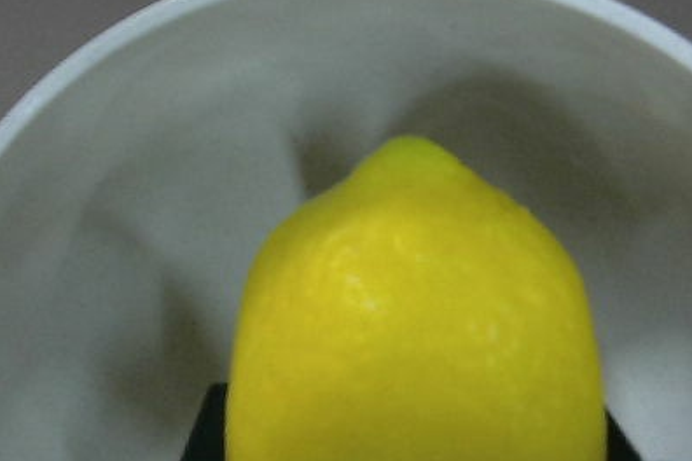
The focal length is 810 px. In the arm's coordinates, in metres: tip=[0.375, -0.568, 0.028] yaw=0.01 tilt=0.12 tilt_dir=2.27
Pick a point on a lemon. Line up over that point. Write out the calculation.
Lemon: at (411, 358)
Spot straight below the gripper: (396, 372)
Gap right in the image ≈ 0.003 m
Gap up in the image ≈ 0.026 m
Image right, in the arm's axes = (cos(yaw), sin(yaw)) = (cos(0.01), sin(0.01)) = (1.000, 0.010)
Image up, in the arm's axes = (-sin(yaw), cos(yaw)) = (-0.010, 1.000)
Move = gap right × image right + gap up × image up = 0.003 × (1.000, 0.010) + 0.026 × (-0.010, 1.000) = (0.003, 0.026) m
Target = tip + move = (0.375, -0.568) + (0.003, 0.026) = (0.378, -0.542) m
Length of the move = √(0.003² + 0.026²) = 0.026 m
Lined up already (within 0.02 m)? 0.026 ≥ 0.02, so no
